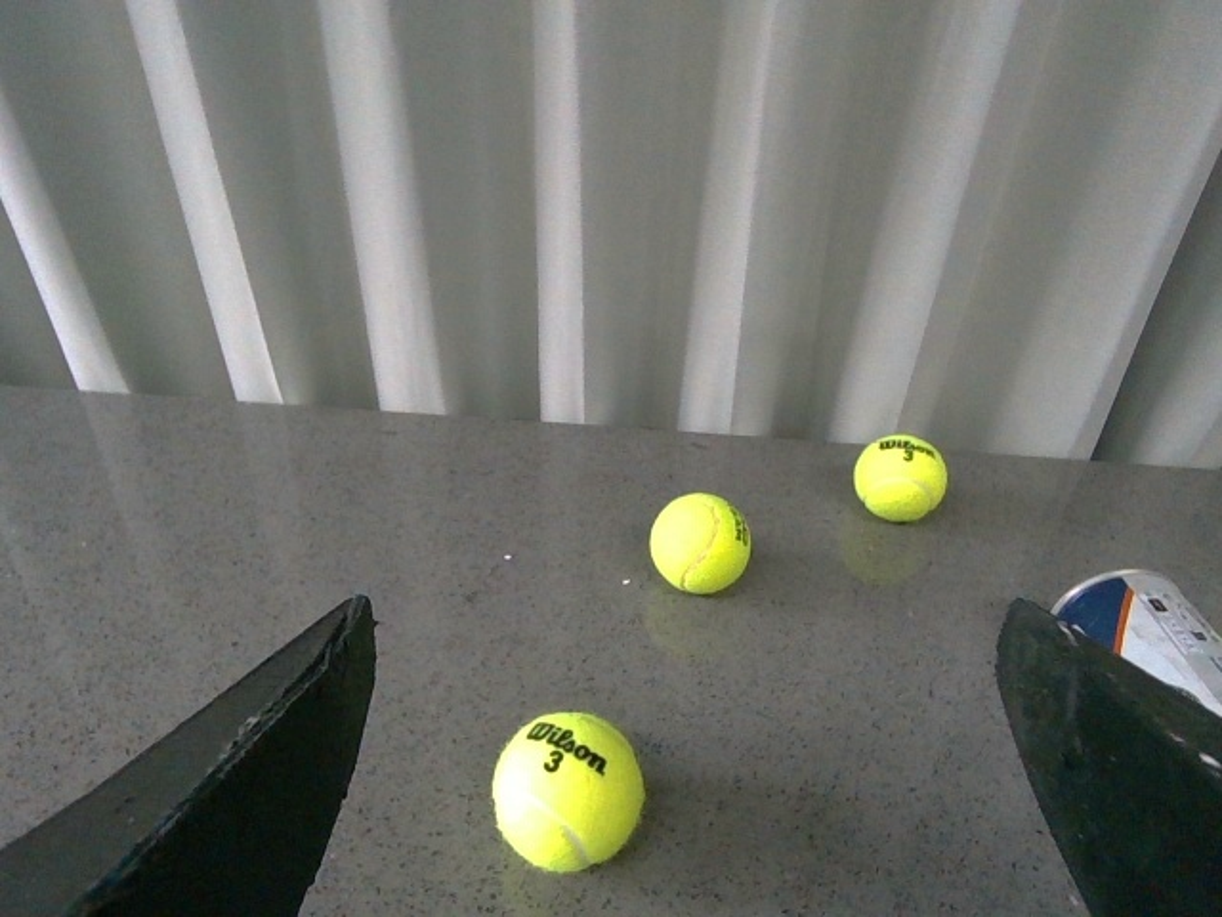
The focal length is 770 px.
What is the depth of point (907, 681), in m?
0.46
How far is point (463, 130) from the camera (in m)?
0.60
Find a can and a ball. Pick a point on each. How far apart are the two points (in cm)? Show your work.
Can: pixel (1135, 612), depth: about 36.2 cm
Ball: pixel (566, 782), depth: about 32.4 cm
Gap in the image plane: about 27.8 cm
Depth gap = 36.2 - 32.4 = 3.8 cm
Straight-line distance = sqrt(gap in the image plane^2 + depth gap^2) = sqrt(27.8^2 + 3.8^2) = 28.1 cm
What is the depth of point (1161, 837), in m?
0.07
